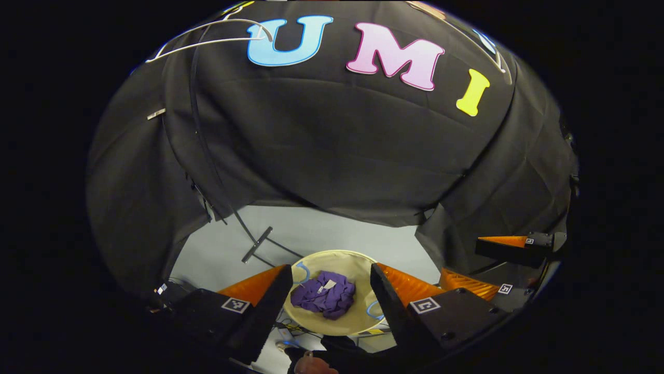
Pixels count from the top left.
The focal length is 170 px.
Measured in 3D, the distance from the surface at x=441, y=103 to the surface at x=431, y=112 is 7 centimeters.
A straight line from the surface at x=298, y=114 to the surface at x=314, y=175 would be 33 centimeters long.
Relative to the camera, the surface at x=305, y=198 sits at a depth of 90 centimeters.
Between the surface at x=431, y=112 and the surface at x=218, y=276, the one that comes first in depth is the surface at x=431, y=112.
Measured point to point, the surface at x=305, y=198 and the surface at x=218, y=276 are 79 centimeters apart.
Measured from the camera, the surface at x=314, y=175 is 77 centimeters away.
